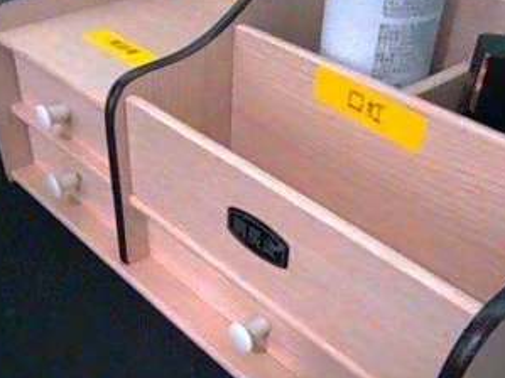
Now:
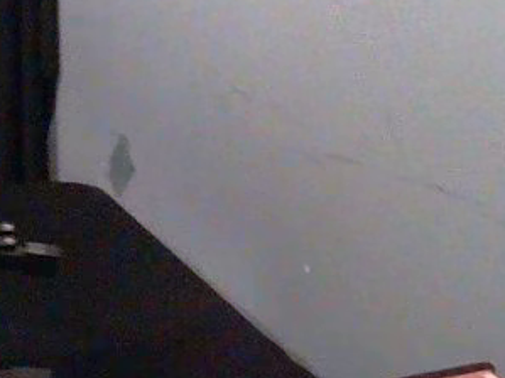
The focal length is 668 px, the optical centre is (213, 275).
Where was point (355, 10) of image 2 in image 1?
out of view
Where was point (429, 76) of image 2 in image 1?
out of view
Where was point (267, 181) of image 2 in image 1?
out of view
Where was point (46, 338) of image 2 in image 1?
out of view
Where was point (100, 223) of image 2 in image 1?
out of view
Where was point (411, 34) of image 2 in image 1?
out of view
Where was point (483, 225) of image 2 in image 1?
out of view
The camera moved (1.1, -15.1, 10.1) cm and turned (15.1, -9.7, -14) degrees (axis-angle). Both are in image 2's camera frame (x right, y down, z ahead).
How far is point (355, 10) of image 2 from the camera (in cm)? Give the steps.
Match in image 1: out of view, so can't triangulate
Depth by eye ~ 43.1 cm
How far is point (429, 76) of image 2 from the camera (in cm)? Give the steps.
Match in image 1: out of view, so can't triangulate
Depth by eye ~ 39.0 cm
